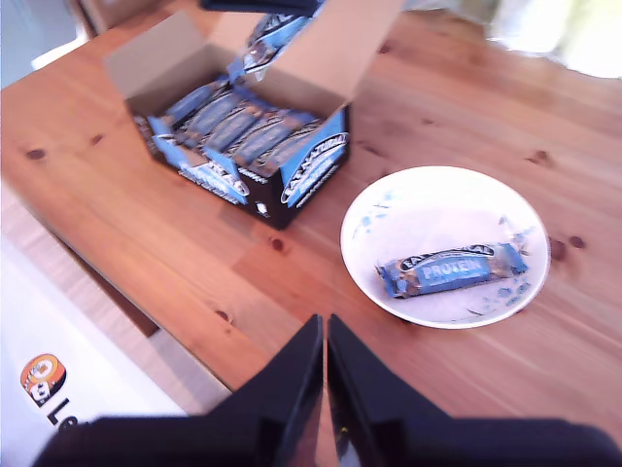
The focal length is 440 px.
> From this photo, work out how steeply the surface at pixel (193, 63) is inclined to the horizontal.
88°
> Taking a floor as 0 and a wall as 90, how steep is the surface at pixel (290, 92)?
89°
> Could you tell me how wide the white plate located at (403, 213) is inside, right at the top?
0.183 meters
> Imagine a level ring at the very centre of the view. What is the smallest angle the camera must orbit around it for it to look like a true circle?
38°
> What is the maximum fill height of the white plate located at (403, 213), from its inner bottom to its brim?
0.031 meters
